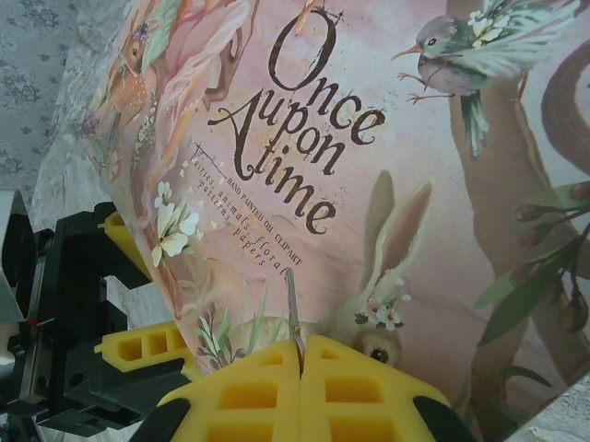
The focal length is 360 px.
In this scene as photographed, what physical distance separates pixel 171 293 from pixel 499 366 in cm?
11.5

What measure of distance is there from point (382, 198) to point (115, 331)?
0.559ft

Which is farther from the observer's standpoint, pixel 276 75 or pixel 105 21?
pixel 105 21

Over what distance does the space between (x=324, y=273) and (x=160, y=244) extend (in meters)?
0.082

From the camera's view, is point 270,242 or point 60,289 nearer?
point 270,242

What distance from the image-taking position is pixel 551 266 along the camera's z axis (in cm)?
6.8

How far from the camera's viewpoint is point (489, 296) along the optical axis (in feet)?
0.242

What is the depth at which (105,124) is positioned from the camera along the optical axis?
0.638 ft

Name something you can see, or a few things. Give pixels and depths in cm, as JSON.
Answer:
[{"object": "key", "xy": [292, 308], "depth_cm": 10.5}, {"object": "box lid", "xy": [369, 138], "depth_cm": 9.6}]

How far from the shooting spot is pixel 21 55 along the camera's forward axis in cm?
51.5

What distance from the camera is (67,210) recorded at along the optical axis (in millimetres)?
433

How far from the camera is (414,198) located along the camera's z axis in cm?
8.6

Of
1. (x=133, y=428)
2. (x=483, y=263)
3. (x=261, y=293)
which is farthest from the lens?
(x=133, y=428)

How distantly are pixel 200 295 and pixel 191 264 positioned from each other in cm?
1.3

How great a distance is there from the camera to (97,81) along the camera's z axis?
42.4 centimetres

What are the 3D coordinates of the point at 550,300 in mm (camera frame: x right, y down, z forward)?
(48, 15, 67)

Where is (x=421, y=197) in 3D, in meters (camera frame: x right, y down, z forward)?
(0.030, -0.005, 0.085)

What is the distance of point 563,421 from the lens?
5.01 inches
